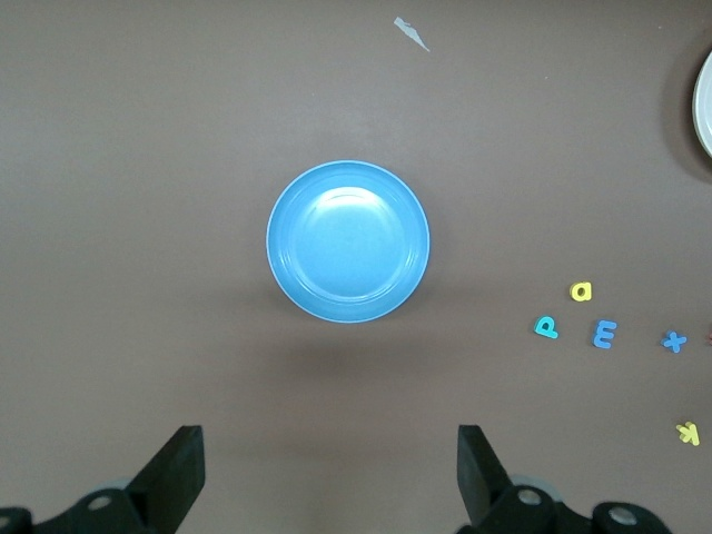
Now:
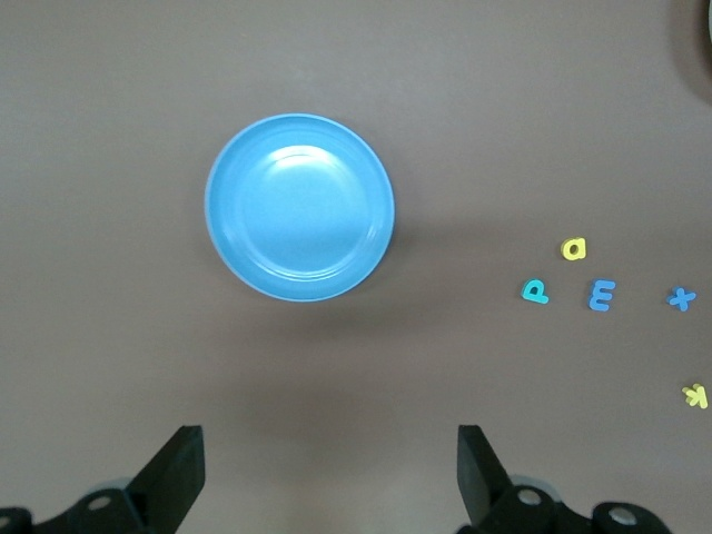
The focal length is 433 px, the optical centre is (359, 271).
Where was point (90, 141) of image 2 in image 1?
[171, 171]
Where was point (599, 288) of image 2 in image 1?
[602, 328]
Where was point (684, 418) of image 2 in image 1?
[678, 454]
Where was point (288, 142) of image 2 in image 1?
[342, 184]
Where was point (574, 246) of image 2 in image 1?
[581, 289]
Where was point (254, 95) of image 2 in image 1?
[316, 143]
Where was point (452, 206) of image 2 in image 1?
[477, 247]
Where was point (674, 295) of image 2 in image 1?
[668, 338]
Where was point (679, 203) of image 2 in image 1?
[671, 257]
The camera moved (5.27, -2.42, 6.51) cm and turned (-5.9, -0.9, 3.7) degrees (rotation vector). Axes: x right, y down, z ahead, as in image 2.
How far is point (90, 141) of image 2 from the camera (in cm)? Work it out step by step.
Match in image 1: (171, 171)
Lens distortion: small
With the camera's turn undone = (171, 171) rotated by (5.9, 0.9, -3.7) degrees = (166, 136)
Disparity in x = 166 - 90 = 76 px
Pixels from centre = 166 - 359 = -193 px
Depth = (focal length · move right - pixels from centre · move ahead) / disparity = (433 · 5.27 - (-193) · 6.51) / 76 = (2281.91 - (-1256.43)) / 76 = 3538.34 / 76 = 46.6 cm
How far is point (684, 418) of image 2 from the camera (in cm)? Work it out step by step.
Match in image 1: (678, 454)
Lens distortion: small
With the camera's turn undone = (678, 454) rotated by (5.9, 0.9, -3.7) degrees = (687, 385)
Disparity in y = 385 - 418 = -33 px
Pixels from centre = 385 - 271 = 114 px
Depth = (focal length · move down - pixels from centre · move ahead) / disparity = (433 · (-2.42) - 114 · 6.51) / (-33) = (-1047.86 - 742.14) / (-33) = -1790 / (-33) = 54.2 cm
